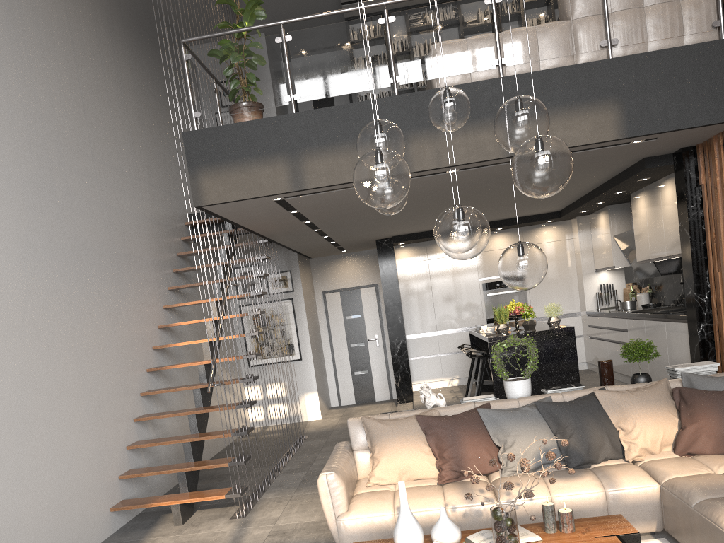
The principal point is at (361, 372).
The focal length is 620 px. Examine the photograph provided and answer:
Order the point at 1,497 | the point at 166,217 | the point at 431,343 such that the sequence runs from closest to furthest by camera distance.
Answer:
the point at 1,497, the point at 166,217, the point at 431,343

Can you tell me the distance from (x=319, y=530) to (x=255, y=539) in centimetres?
50

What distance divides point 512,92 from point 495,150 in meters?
0.45

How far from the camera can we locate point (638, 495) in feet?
12.3

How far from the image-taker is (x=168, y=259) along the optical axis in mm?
7503

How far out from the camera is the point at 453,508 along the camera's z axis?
3.86 meters

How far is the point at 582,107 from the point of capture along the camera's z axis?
4749mm

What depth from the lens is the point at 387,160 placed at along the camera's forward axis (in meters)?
2.41

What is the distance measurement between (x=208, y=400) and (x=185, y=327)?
1.72m

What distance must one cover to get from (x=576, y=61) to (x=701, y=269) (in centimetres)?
215

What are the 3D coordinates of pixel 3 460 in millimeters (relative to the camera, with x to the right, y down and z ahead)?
(-2403, 592, 4145)

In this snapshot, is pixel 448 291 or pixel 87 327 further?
pixel 448 291

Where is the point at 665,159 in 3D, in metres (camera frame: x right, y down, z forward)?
(2.78, -1.95, 5.67)

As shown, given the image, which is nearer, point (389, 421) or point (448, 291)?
point (389, 421)

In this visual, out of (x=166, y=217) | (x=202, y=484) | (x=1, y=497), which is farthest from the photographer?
(x=166, y=217)

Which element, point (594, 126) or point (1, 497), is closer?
point (1, 497)

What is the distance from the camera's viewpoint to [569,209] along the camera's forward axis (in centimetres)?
841

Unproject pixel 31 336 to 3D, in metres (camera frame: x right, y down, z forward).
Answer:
(-2.47, -0.27, 4.63)

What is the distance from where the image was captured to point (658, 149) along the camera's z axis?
17.7ft

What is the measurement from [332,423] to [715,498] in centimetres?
655

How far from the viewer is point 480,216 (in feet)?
8.81

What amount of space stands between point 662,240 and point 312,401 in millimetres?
5498

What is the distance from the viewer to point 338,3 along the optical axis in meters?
8.77
